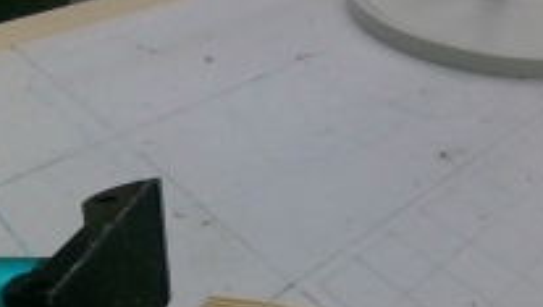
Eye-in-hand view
**From the camera's point of view, is point 59,85 more than 50 cm away? Answer yes or no.**
no

**From the camera's point of view, is point 253,263 more than 10 cm away? Answer yes or no.**
yes

**From the camera's point of view, is point 163,98 more than 50 cm away? Answer yes or no.**
no

**From the camera's point of view, is point 171,6 more than 85 cm away? Answer yes or no.**
no

**From the camera's point of view, is point 284,45 more than 58 cm away? Answer yes or no.**
no

**From the camera's point of view, is point 211,103 more than 10 cm away? Answer yes or no.**
yes

**Tell me the distance from the viewpoint to point 329,95.**
31.2 cm

**Point 171,6 from point 59,85, distance?**
12.2 cm

